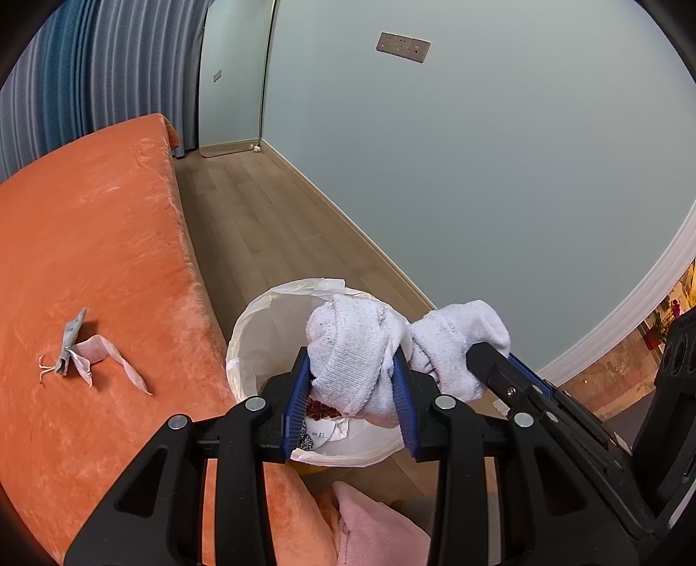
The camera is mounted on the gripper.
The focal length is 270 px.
**Which is the more faraway one, the point at (546, 289) or the point at (225, 220)? Reply in plain English.**
Of the point at (546, 289) and the point at (225, 220), the more remote from the camera is the point at (225, 220).

**The point at (282, 280) and the point at (256, 110): which is further from the camera? Reply in plain English.**
Of the point at (282, 280) and the point at (256, 110), the one with the larger depth is the point at (256, 110).

**what depth is the point at (476, 163) at
Reply in plain English.**
The point at (476, 163) is at a depth of 0.704 m.

**So how much further back is the point at (269, 63) than the point at (327, 66), then? Reply in plain English.**
The point at (269, 63) is farther from the camera than the point at (327, 66) by 0.356 m.

**For the log: distance between the point at (269, 63) and the point at (327, 66)? Reply in plain English.**
Taking depth into account, the point at (269, 63) and the point at (327, 66) are 0.753 m apart.

